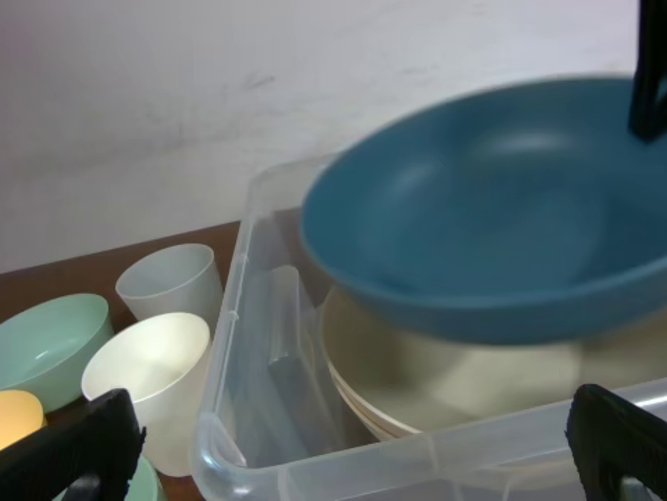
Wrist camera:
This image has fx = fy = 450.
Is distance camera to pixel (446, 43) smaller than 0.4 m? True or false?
False
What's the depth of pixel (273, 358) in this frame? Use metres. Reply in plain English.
Pixel (273, 358) lies at roughly 0.218 m from the camera.
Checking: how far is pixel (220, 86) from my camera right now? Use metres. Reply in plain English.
The scene depth at pixel (220, 86) is 0.554 m.
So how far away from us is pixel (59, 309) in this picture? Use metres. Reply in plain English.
The photo places pixel (59, 309) at a depth of 0.440 m.
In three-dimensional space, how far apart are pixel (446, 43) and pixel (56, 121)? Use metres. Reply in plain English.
A string stretched from pixel (446, 43) to pixel (56, 121) would measure 0.485 m.
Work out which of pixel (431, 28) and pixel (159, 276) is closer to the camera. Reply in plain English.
For pixel (431, 28) versus pixel (159, 276), closer to the camera is pixel (159, 276).
